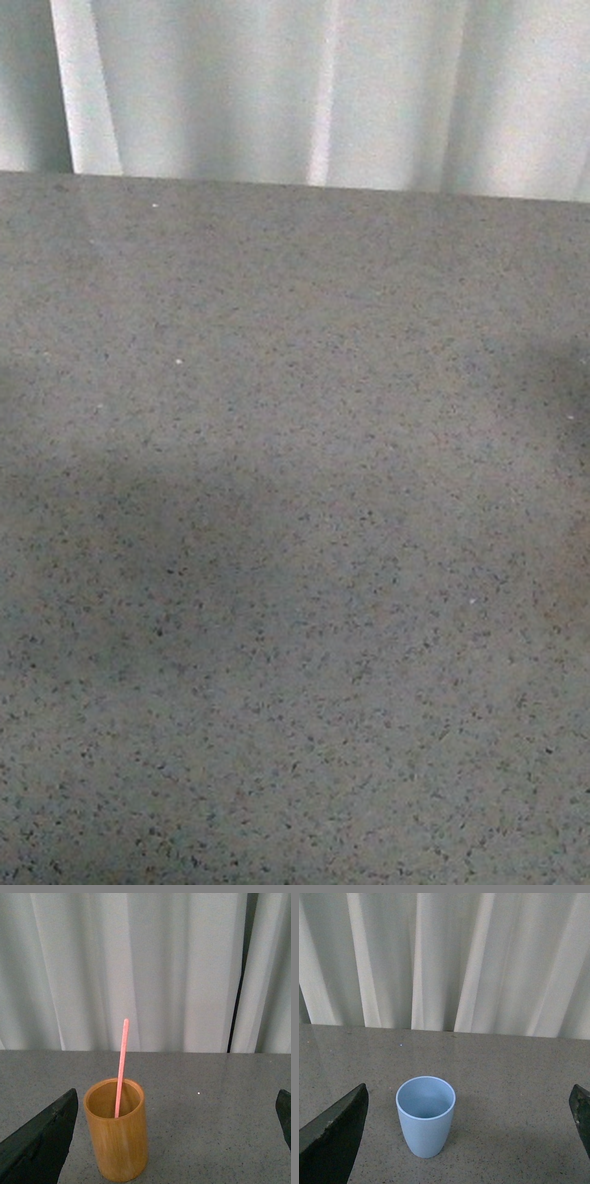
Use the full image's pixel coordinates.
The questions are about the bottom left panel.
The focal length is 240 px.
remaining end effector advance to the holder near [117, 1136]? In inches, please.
4.9 in
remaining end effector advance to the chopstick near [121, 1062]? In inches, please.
8.1 in
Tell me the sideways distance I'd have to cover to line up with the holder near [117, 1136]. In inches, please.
left by 2.0 in
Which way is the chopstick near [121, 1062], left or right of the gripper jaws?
left
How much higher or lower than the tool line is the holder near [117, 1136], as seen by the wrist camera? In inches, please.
down by 7.1 in
